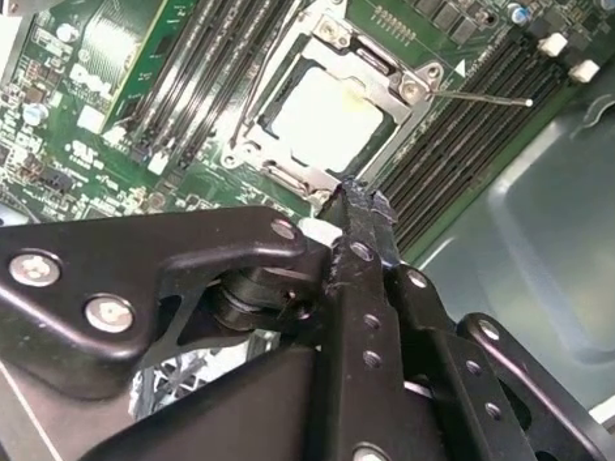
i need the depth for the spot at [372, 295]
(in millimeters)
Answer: It's about 102mm away.
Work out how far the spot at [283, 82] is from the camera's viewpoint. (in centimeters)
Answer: About 25cm.
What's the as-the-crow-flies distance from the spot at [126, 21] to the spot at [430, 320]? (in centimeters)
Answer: approx 20cm
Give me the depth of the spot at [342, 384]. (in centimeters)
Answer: The spot at [342, 384] sits about 7cm away.
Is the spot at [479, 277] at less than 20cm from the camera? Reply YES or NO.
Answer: NO
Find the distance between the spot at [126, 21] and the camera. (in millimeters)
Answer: I'd say 237mm.
